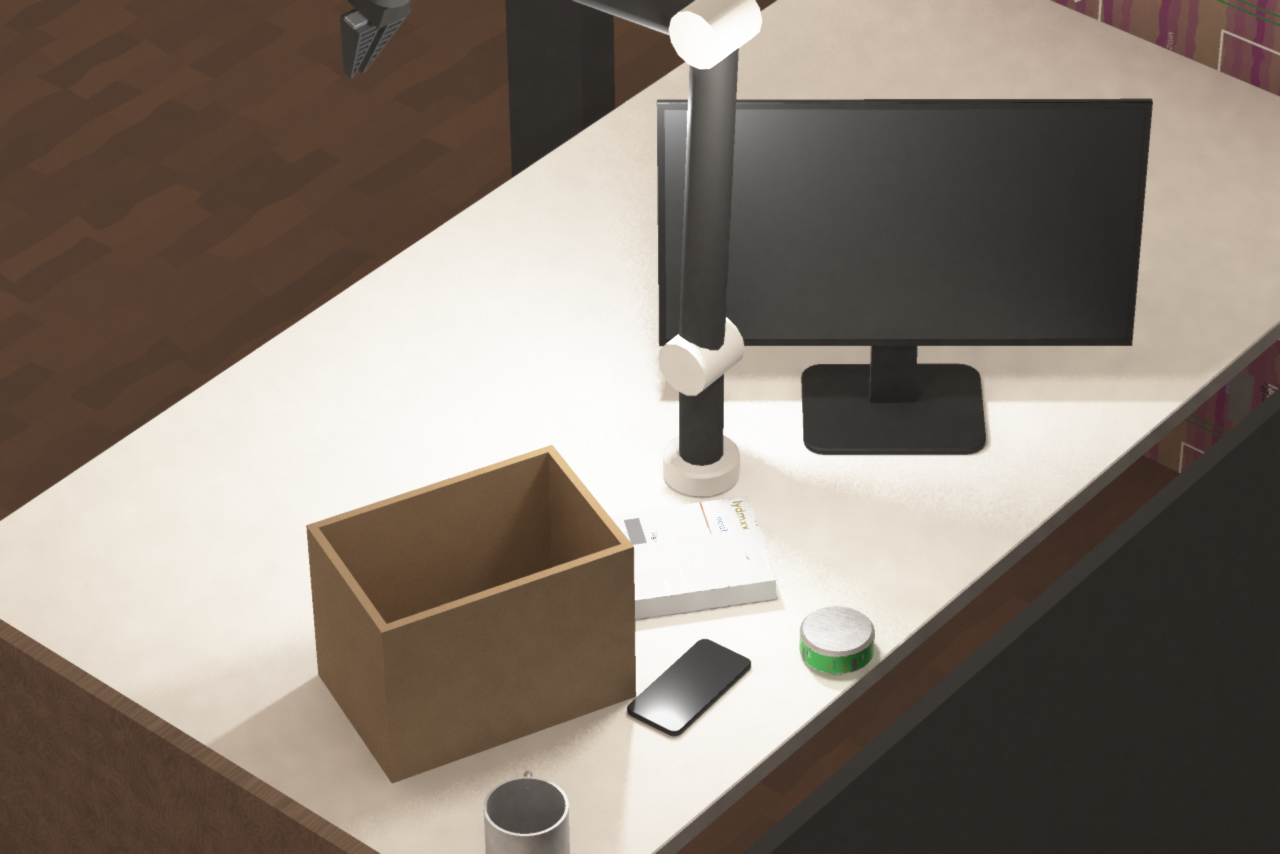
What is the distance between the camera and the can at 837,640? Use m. 4.47m.
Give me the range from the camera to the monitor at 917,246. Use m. 4.68m.
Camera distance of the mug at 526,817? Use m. 4.25m.
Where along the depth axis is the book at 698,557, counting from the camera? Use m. 4.59m.
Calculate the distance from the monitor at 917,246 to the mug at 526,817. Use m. 0.88m.
